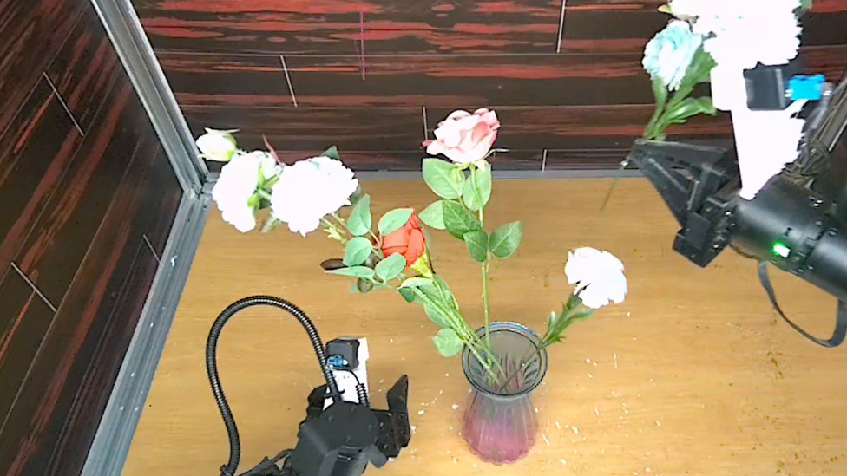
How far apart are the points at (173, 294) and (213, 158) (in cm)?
59.4
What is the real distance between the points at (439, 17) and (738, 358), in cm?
70.0
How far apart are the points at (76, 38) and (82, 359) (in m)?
0.460
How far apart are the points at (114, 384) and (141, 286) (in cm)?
17.3
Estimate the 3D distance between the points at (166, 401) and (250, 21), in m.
0.591
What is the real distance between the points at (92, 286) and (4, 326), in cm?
18.1
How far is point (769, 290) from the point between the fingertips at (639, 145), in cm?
15.0
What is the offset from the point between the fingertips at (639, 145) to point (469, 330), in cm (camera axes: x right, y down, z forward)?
-13.9, 18.4, 21.6
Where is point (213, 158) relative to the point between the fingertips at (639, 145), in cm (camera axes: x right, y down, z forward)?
-36.9, 0.4, 5.1
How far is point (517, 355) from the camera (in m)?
0.782
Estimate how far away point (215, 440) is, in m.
0.655
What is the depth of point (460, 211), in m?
0.710
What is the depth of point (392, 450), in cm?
71.5
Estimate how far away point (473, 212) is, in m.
0.716
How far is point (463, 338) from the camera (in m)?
0.732
